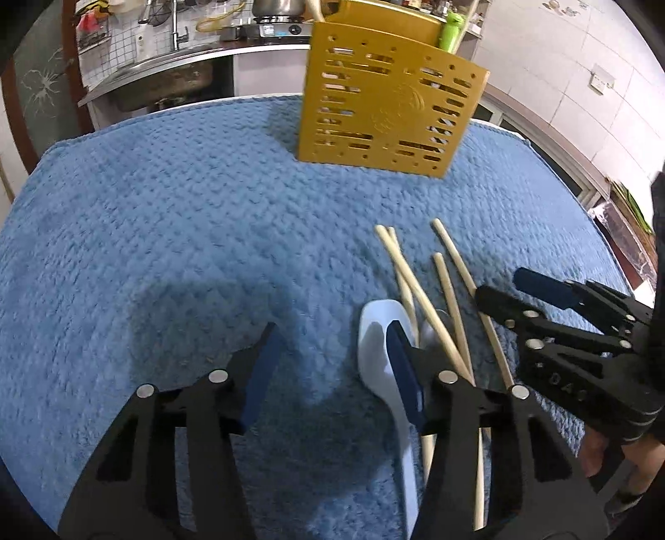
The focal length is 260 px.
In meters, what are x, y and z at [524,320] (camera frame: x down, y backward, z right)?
(0.029, -0.105, 0.101)

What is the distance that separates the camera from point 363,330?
0.437 feet

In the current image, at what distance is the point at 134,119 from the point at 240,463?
1.454 ft

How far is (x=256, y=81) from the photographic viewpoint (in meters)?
0.815

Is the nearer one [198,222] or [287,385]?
[287,385]

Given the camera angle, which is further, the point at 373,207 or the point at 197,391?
the point at 373,207

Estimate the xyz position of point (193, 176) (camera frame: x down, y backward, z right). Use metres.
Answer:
(-0.079, -0.194, -0.123)

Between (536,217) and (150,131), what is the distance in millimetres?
515

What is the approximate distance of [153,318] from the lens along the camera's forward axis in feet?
0.403

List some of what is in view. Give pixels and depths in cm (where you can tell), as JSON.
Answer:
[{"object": "blue cloth", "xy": [174, 232], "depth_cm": 15.9}, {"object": "white spoon", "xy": [380, 344]}, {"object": "sink", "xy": [166, 79], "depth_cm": 61.7}, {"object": "yellow slotted utensil holder", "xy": [386, 111], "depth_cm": 18.4}]

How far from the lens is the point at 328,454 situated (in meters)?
0.100

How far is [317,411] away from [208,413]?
0.225 ft

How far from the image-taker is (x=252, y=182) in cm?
19.7

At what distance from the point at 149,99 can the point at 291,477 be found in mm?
1162

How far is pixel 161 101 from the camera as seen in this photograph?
2.269 feet

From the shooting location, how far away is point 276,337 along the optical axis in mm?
108

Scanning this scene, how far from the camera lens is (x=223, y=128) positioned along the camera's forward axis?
0.809 feet

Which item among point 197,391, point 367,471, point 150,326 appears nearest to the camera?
point 197,391
